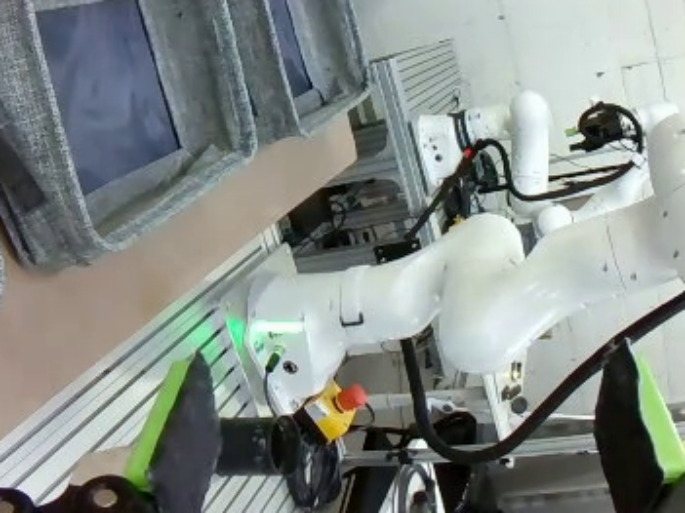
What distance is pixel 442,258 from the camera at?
95.4 cm
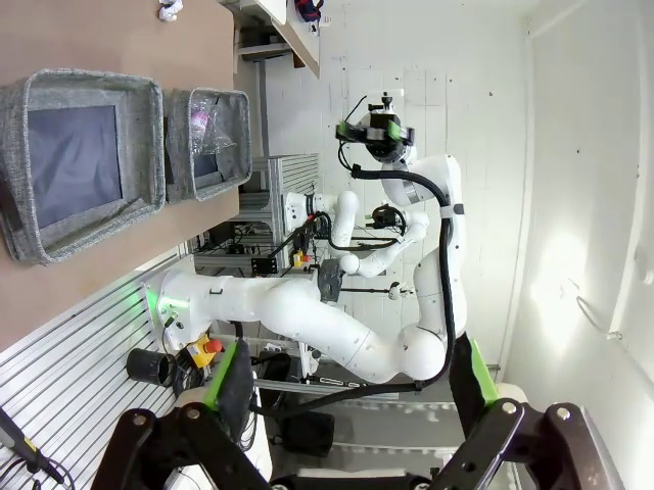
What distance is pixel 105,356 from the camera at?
68.2 cm
